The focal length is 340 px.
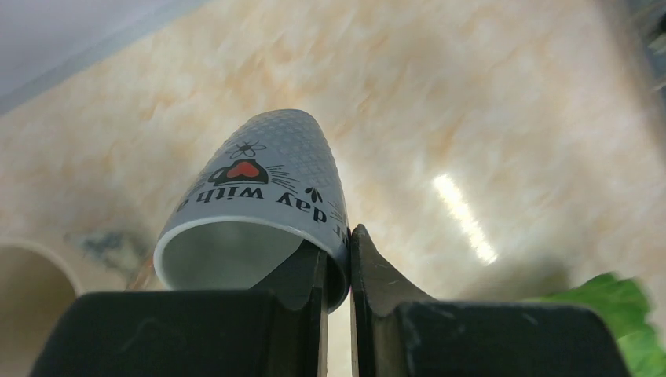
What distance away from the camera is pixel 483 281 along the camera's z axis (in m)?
0.367

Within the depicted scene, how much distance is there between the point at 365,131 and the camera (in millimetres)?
355

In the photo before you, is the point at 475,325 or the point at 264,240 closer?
the point at 475,325

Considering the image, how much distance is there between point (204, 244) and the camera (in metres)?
0.133

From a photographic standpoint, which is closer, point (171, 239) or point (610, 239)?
point (171, 239)

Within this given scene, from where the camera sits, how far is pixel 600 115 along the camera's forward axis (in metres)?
0.379

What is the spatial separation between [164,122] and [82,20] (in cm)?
11.1

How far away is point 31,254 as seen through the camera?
0.253 metres

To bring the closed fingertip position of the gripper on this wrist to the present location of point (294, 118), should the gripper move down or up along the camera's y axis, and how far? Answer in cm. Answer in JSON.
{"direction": "up", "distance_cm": 4.9}

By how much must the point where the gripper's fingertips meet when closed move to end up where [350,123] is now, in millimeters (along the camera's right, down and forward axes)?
(13, -87, 204)

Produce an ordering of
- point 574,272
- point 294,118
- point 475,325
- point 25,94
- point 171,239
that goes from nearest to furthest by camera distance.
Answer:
point 475,325, point 171,239, point 294,118, point 25,94, point 574,272

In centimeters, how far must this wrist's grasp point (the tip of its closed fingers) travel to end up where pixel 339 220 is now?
3.5

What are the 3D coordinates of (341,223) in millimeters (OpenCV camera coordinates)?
(1, 12, 116)

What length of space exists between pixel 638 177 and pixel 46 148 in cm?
63.1

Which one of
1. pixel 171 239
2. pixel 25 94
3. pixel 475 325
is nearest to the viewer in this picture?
pixel 475 325

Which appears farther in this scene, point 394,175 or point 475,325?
point 394,175

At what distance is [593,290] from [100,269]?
1.322 ft

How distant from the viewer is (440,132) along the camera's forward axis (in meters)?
0.362

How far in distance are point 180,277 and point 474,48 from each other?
14.47 inches

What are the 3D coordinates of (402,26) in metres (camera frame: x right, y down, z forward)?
(0.068, -0.172, 0.358)

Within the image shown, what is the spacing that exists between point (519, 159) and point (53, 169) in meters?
0.480

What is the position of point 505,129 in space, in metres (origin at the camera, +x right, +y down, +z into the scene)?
(0.182, -0.065, 0.369)

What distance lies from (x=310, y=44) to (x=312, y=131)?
0.239 m

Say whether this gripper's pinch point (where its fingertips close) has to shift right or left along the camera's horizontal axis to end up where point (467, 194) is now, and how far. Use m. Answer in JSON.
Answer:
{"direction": "right", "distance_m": 0.139}

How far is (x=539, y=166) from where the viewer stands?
14.66 inches

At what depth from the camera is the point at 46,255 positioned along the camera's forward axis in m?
0.201

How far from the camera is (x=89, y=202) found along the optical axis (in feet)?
1.087
